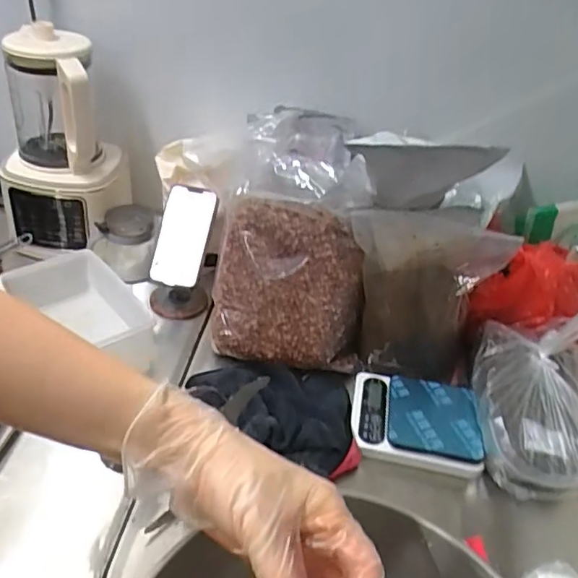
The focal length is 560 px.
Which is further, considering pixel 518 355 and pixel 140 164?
pixel 140 164

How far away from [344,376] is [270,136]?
1.266 feet

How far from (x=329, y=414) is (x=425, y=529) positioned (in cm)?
36.8

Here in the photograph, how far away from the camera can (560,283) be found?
2.692 ft

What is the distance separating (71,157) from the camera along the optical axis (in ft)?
3.01

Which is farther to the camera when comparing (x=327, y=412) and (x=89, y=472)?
(x=327, y=412)

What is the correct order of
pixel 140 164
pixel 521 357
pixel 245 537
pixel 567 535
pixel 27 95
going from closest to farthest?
pixel 245 537 < pixel 567 535 < pixel 521 357 < pixel 27 95 < pixel 140 164

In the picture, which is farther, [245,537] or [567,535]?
[567,535]

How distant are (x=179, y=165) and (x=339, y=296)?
371 mm

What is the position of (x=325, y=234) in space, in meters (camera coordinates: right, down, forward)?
(0.050, -0.074, 0.769)

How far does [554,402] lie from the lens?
0.73 m

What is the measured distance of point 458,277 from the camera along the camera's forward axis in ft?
2.46

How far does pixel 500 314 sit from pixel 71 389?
0.70 metres

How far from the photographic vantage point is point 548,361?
0.76m

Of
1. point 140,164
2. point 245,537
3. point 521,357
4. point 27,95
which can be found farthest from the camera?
point 140,164

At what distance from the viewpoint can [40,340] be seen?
31.6 cm

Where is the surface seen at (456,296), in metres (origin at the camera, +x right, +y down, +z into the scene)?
(0.228, 0.010, 0.766)

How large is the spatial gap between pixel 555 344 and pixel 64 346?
64.5cm

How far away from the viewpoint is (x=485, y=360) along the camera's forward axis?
2.525 feet

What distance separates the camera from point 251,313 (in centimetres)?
79.7

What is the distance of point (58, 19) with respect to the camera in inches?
41.22

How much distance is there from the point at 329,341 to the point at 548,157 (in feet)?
1.94

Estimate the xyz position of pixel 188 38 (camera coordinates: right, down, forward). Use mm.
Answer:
(-186, -461, 1040)
